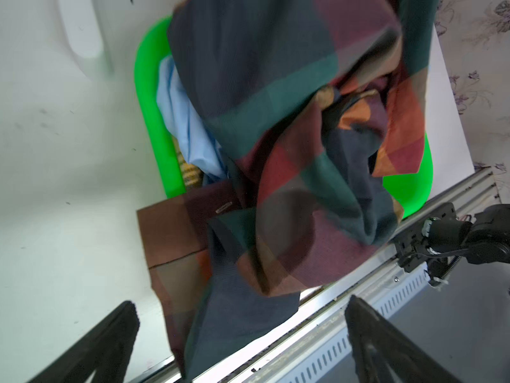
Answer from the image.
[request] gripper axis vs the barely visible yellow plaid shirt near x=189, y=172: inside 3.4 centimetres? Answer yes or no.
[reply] no
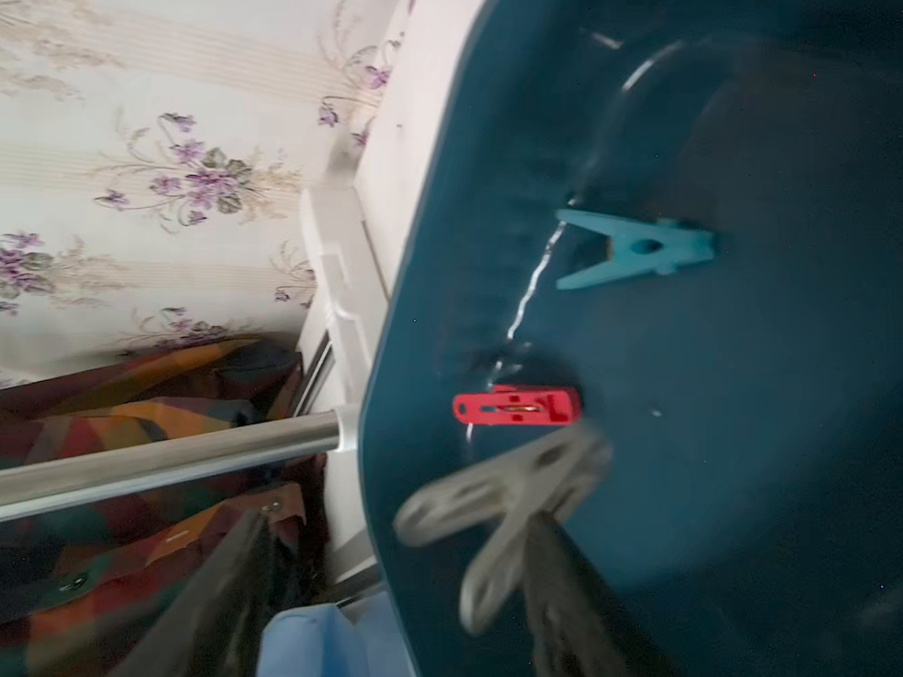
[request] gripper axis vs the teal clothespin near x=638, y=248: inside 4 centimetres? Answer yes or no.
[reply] no
